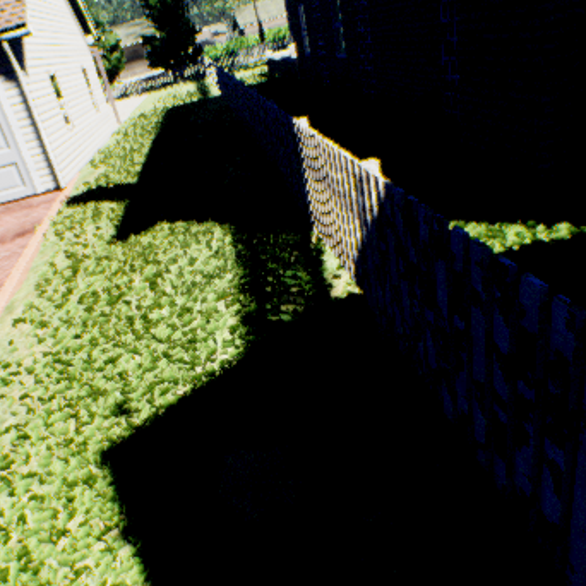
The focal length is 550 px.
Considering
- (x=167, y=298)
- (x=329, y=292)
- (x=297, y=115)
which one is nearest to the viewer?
(x=329, y=292)

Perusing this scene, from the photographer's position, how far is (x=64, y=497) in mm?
3769

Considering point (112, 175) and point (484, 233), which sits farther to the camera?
point (112, 175)

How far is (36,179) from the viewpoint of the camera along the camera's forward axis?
44.2 ft

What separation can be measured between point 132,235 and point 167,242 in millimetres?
735

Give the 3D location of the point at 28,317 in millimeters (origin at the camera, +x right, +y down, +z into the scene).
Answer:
(-3351, 324, 6565)

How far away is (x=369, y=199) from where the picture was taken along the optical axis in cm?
406

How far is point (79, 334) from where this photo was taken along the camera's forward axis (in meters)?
5.83

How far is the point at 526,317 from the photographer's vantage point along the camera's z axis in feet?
7.09

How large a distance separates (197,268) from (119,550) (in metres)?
3.93

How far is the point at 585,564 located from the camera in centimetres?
209

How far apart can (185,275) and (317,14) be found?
45.1 ft

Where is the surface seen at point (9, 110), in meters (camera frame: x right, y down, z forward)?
(-6.75, -4.26, 12.81)

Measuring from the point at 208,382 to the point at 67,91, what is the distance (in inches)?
576

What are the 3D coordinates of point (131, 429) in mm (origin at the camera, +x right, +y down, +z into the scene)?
(-1362, 1147, 4350)

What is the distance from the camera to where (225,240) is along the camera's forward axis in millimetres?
7392

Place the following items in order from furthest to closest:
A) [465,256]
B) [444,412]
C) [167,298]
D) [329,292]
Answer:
[167,298] → [329,292] → [444,412] → [465,256]

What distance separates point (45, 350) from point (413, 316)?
4165 millimetres

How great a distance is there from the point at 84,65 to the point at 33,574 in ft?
66.1

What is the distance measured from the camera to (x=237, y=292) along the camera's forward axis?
19.7ft

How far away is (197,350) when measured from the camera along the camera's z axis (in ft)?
17.0

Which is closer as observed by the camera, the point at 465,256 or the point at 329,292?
the point at 465,256

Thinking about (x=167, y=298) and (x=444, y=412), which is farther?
(x=167, y=298)
